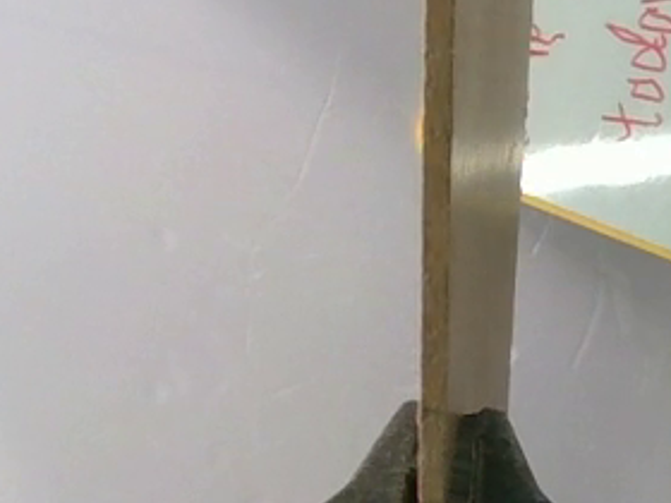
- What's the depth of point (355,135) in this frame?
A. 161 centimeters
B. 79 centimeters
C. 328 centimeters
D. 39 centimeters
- B. 79 centimeters
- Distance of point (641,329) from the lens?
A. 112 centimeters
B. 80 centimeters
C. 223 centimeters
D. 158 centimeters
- B. 80 centimeters
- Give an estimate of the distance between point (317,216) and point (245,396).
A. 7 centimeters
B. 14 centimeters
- B. 14 centimeters
